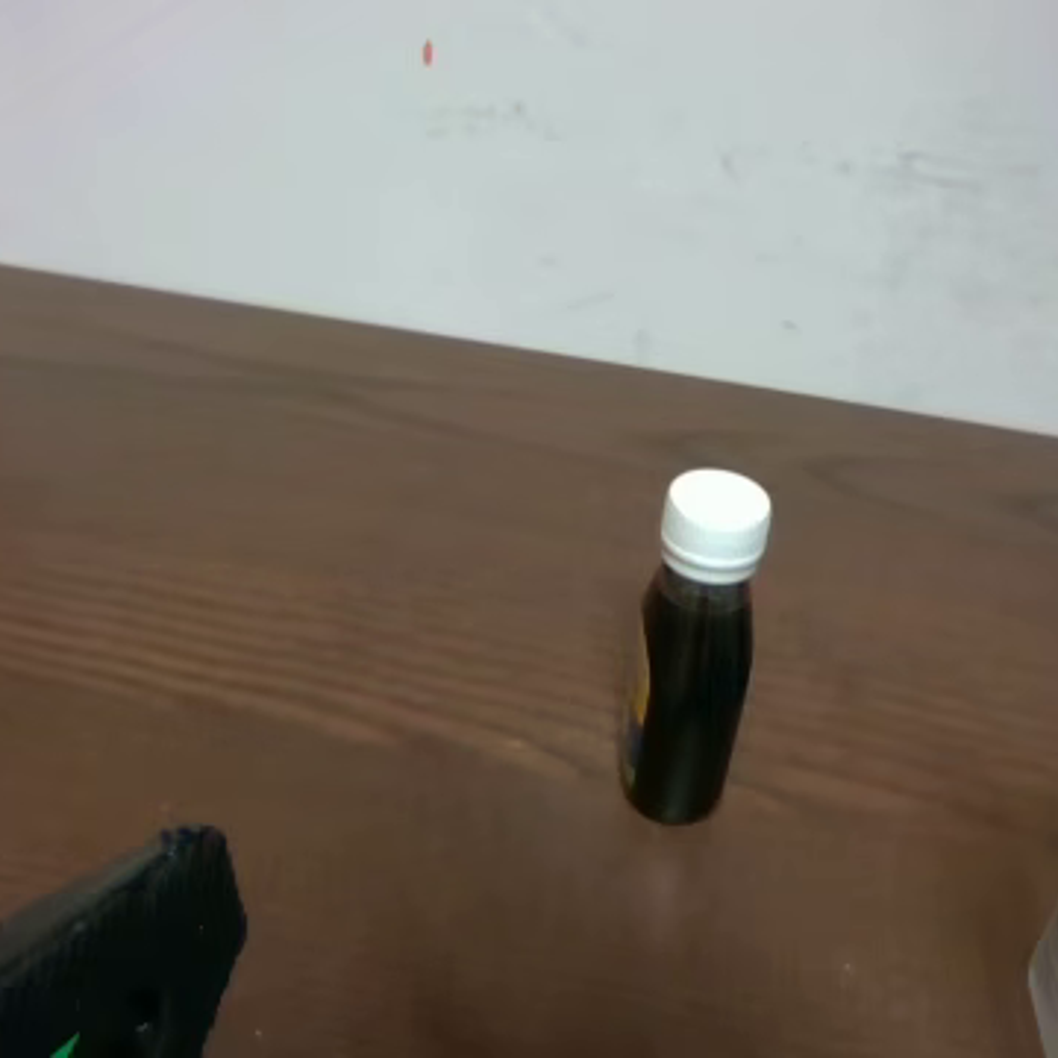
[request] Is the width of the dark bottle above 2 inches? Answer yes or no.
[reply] no
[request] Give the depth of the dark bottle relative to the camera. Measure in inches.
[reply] 10.2
